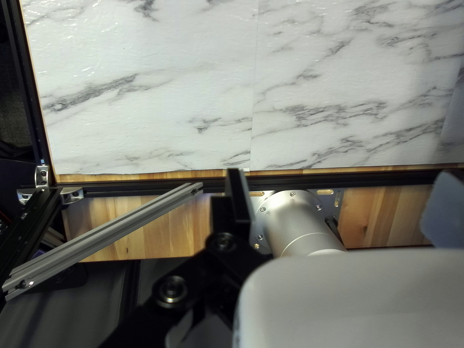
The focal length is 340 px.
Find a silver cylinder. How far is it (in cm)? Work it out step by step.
Pixel: (291, 224)
Edge pixels: (268, 245), (322, 215)
Span in pixels = √((322 − 268)² + (245 − 215)²) = 62 px
Physical span ≈ 9.2 cm
Depth = focal length × physical span ÷ span in pixels = 340 × 9.2 ÷ 62 = 50.5 cm
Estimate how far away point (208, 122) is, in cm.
51.4
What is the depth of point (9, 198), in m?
0.744
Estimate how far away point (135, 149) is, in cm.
52.3
